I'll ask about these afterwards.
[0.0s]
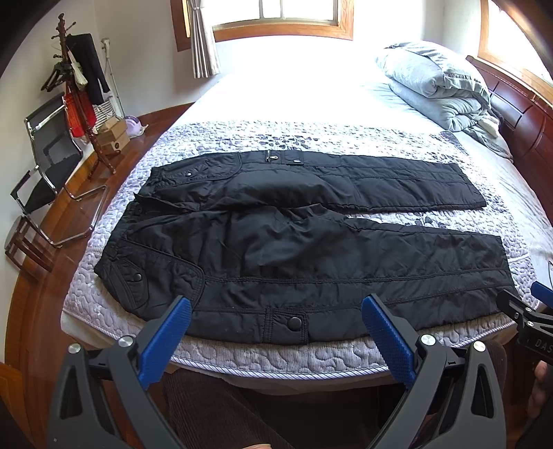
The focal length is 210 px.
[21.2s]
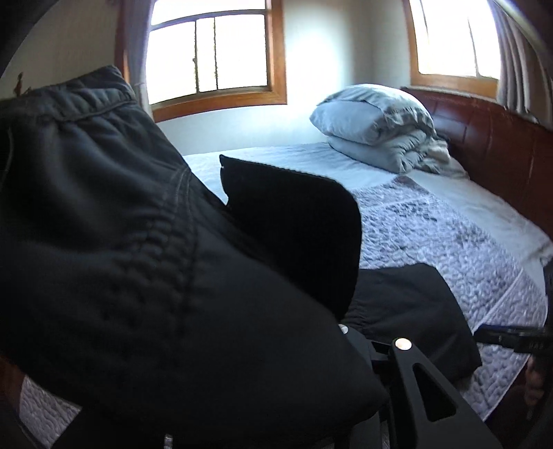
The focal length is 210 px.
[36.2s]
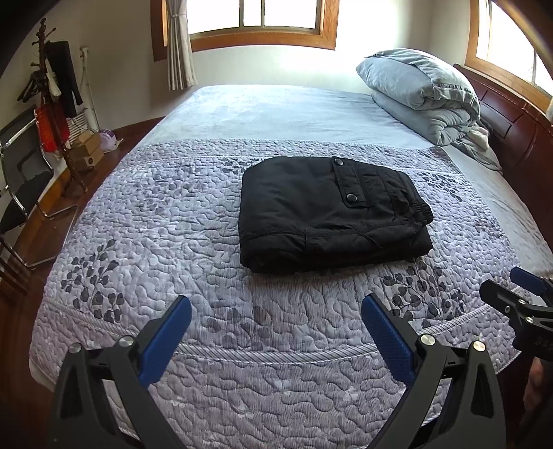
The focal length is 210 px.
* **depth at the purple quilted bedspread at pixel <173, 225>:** 404 mm
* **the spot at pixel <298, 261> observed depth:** 299 mm
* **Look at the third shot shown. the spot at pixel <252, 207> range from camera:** 330 mm
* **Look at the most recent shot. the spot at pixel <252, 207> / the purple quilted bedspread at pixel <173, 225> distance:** 193 mm
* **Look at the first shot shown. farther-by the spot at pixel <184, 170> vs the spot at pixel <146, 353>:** 436 mm
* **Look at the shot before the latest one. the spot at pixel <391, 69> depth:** 1634 mm
